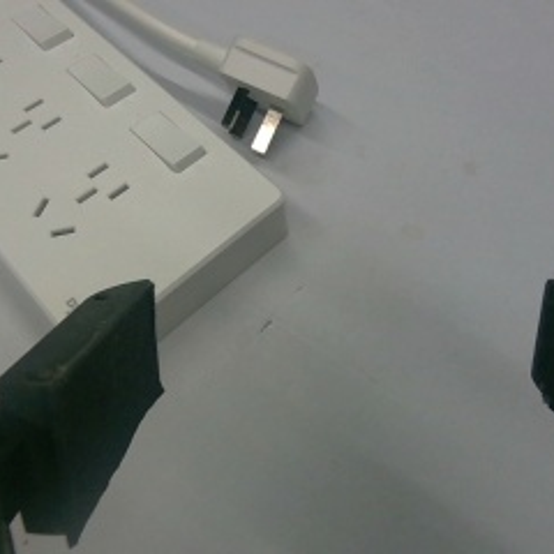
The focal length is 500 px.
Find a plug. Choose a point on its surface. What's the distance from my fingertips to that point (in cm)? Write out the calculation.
Where the fingertips would meet: at (339, 305), depth: about 11.2 cm
Plug: at (273, 81), depth: about 19.2 cm
Ahead = object depth - fingertip depth = 19.2 - 11.2 = 8.0 cm
Right of the fingertips: about -1.9 cm
Down from the fingertips: about -8.1 cm
Total distance = sqrt(ahead^2 + right^2 + down^2) = sqrt(8.0^2 + (-1.9)^2 + (-8.1)^2) = 11.5 cm
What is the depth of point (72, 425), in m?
0.068
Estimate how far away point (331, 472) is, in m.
0.160
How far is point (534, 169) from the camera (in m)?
0.215
